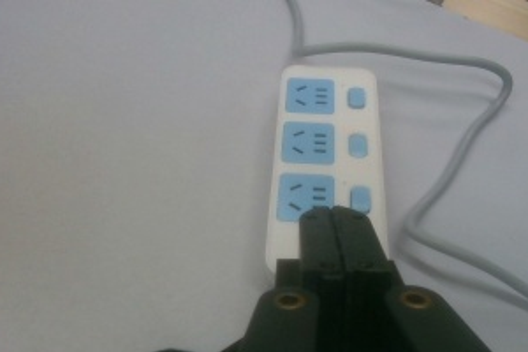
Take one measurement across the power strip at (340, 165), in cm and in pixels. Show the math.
Physical size ≈ 6.9 cm
Opposite edges: (273, 169), (380, 163)
Size in the image = √((380 − 273)² + (169 − 163)²) = 107 px
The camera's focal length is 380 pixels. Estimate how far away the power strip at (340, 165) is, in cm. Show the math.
Depth = focal length × physical size ÷ size in the image = 380 × 6.9 ÷ 107 = 24.5 cm
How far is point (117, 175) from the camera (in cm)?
27.1
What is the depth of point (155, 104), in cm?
30.2
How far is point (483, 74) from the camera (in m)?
0.329
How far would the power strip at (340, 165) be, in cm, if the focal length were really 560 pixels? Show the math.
Depth = focal length × physical size ÷ size in the image = 560 × 6.9 ÷ 107 = 36.1 cm
